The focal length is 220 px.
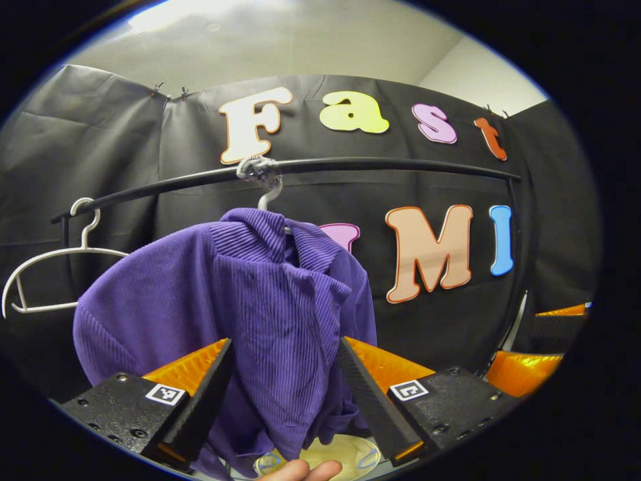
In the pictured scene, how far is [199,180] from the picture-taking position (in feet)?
0.68

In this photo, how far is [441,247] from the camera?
1.803 ft

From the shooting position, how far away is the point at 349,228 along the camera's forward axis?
22.13 inches

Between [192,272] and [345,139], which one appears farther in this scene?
[345,139]

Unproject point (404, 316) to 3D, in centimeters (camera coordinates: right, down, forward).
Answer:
(25.3, 24.5, 55.1)

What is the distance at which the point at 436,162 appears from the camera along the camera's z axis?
258 millimetres

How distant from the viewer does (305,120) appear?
1.908ft

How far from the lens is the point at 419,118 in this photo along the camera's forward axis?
59.3 centimetres

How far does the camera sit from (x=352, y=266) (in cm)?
28.2

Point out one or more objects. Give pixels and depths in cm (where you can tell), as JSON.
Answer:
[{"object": "empty white hanger", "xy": [51, 267]}, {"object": "black rail", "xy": [364, 165], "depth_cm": 23.7}, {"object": "purple shirt", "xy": [231, 300], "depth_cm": 15.7}]

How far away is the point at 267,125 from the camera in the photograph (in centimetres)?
56.7

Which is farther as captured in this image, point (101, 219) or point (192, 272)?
point (101, 219)

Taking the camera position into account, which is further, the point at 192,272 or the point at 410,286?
the point at 410,286

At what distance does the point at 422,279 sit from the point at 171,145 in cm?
94.5

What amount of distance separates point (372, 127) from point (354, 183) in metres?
0.24

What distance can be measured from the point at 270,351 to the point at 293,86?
0.89m

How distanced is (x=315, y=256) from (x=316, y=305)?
0.181 ft

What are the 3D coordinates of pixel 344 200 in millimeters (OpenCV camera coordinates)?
(66, -121, 568)
